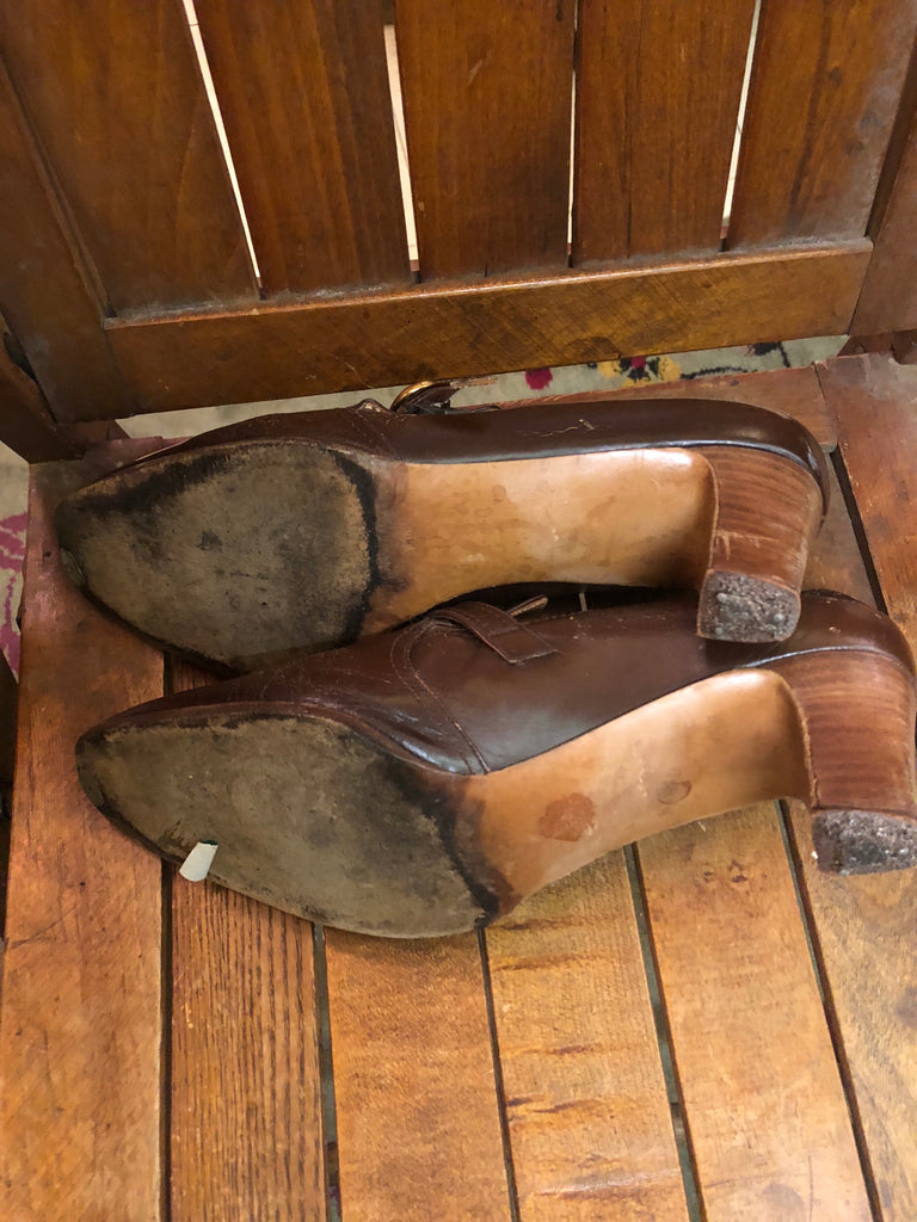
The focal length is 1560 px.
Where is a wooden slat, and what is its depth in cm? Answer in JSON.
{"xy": [485, 327], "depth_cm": 54.5}
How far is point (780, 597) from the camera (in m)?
0.464
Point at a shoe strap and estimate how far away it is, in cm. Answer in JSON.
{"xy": [498, 630], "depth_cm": 49.3}
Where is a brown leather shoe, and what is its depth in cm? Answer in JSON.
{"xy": [448, 522], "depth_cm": 49.9}
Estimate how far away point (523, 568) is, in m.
0.513
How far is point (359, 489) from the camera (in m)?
0.491
